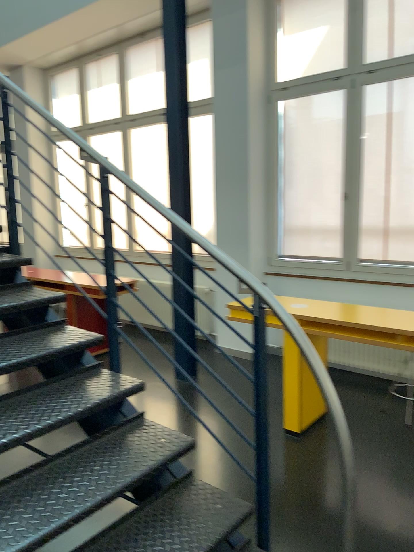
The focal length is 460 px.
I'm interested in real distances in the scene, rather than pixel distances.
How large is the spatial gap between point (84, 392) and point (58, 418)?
186 millimetres

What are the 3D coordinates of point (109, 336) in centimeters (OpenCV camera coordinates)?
(-48, 33, 230)

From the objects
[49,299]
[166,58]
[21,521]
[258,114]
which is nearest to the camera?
[21,521]

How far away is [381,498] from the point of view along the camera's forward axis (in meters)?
2.56

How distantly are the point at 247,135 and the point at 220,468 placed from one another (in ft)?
10.2

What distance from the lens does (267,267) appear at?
16.1ft

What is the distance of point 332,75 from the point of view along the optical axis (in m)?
4.34

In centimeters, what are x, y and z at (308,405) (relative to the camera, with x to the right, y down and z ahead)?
(75, 99, 336)

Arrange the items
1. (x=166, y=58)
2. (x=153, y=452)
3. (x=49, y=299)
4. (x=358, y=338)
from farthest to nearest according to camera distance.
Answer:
(x=166, y=58) > (x=358, y=338) > (x=49, y=299) > (x=153, y=452)

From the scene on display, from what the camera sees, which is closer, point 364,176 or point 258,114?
point 364,176

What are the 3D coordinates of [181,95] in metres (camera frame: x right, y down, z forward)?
(-0.22, -1.54, 4.05)

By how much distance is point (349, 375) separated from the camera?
432 cm

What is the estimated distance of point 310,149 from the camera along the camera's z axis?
15.3 feet

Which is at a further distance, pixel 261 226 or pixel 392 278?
pixel 261 226

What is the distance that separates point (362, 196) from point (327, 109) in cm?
92

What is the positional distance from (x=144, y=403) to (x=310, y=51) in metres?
3.65

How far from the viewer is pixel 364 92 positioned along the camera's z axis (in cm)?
420

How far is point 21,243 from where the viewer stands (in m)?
2.78

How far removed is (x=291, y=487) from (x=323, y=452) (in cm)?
48

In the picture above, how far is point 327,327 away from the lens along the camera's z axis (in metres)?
3.09

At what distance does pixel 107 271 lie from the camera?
7.30 feet

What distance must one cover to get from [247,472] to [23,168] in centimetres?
230
